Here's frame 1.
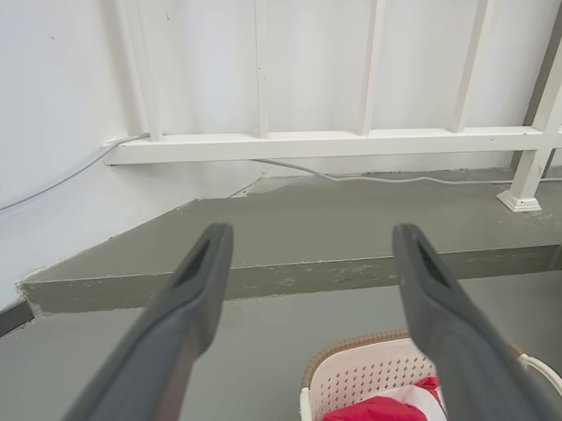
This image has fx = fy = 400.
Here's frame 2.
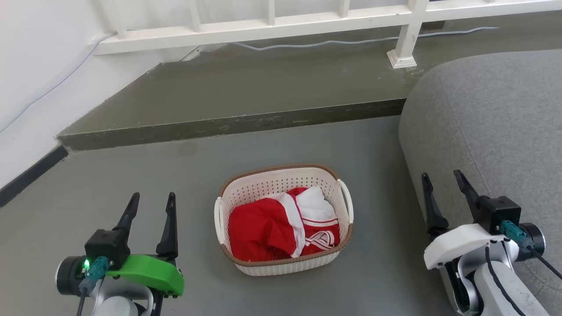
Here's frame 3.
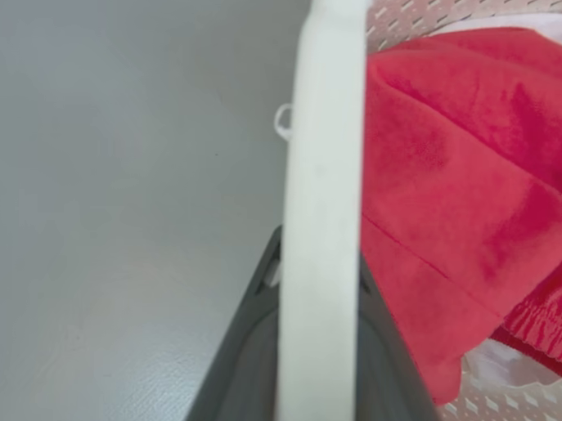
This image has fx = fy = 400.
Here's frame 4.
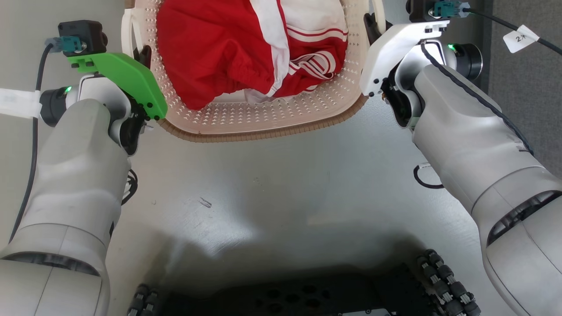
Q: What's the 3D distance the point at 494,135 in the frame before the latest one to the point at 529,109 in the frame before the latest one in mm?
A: It comes to 14 mm.
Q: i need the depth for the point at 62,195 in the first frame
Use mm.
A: 693 mm.
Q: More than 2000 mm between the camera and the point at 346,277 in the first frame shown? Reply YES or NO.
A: NO.
